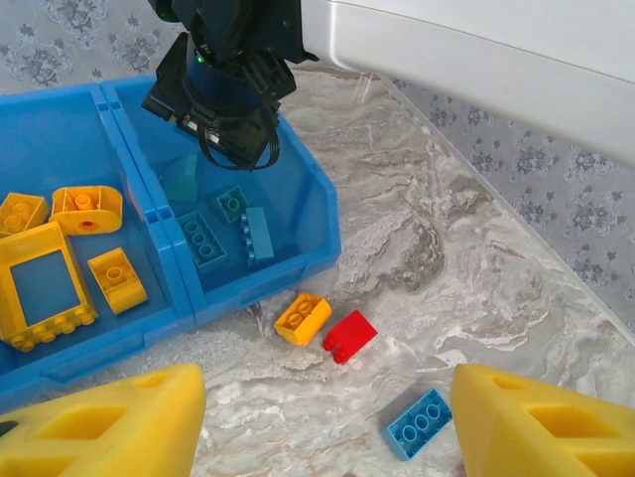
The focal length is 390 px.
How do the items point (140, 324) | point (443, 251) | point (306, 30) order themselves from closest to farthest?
point (306, 30) < point (140, 324) < point (443, 251)

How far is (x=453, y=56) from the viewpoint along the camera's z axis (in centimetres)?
14.1

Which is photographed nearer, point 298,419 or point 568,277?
point 298,419

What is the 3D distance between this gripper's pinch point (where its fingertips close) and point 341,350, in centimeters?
28.3

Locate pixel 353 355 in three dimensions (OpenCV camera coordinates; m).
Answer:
(0.029, 0.109, 0.365)

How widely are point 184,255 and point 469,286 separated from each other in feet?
1.10

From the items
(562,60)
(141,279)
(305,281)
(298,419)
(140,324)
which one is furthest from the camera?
(305,281)

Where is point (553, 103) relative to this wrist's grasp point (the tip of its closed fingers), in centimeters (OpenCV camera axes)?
(7.6, -8.0, 3.6)

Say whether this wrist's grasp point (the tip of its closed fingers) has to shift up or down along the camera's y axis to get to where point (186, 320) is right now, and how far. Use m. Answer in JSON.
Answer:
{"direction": "down", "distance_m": 0.034}

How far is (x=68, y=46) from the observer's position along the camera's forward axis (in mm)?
471

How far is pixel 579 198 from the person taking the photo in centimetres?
54.6

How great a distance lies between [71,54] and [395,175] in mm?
444

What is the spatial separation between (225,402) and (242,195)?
0.711 feet

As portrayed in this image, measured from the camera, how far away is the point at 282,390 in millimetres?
360

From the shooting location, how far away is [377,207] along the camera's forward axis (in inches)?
20.12

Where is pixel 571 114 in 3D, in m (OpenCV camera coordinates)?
(0.082, -0.041, 0.127)

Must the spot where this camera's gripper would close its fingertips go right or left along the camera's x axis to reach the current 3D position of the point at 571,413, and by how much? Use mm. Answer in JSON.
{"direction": "right", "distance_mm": 43}

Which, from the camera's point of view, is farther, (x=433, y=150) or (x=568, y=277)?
(x=433, y=150)

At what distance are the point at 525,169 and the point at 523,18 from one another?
0.54 m

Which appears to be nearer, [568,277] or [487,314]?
[487,314]

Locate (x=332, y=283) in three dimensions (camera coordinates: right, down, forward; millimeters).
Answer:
(12, 49, 433)

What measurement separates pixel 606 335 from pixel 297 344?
1.278ft

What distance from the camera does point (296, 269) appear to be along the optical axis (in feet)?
1.23

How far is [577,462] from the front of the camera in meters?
0.05

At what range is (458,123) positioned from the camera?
67.3 centimetres

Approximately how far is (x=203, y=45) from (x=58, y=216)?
0.804 feet

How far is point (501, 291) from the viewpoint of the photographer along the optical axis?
477mm
